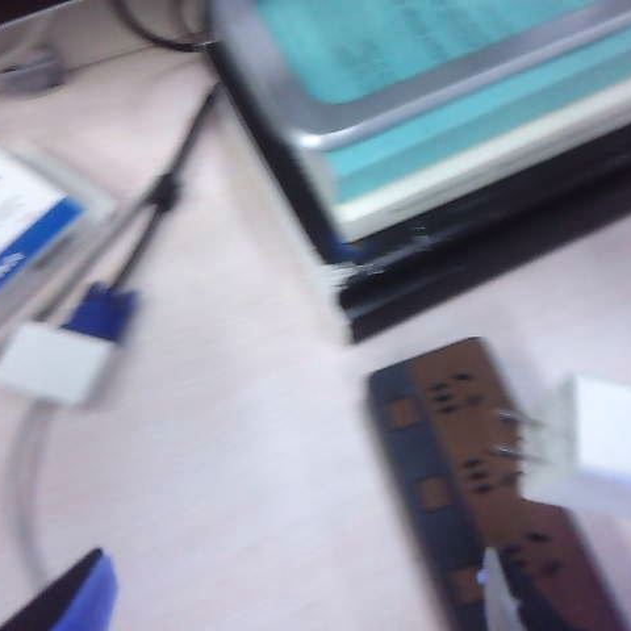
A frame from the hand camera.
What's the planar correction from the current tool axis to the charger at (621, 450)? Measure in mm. right: 87 mm; down: 40 mm
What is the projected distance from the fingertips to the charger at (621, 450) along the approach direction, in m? 0.071 m
